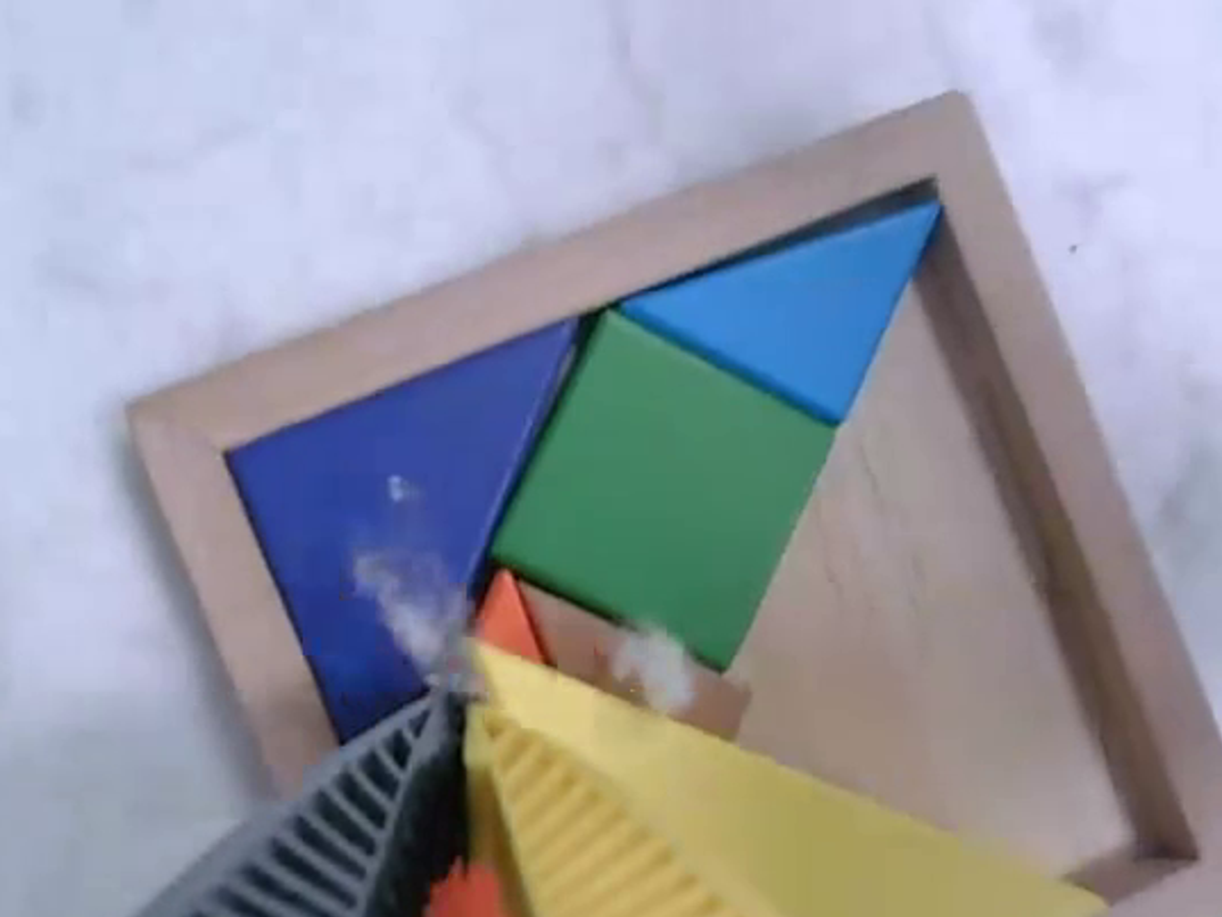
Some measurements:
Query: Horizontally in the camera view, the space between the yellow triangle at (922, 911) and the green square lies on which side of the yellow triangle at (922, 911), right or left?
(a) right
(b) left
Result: (b)
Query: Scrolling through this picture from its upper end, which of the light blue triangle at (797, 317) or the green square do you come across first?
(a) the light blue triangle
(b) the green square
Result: (a)
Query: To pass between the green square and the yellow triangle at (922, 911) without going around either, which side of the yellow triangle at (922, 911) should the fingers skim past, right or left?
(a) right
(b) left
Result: (b)
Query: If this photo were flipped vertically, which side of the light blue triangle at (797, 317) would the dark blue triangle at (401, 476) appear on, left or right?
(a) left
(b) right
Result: (a)
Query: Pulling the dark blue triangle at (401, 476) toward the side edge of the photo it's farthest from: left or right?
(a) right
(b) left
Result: (a)
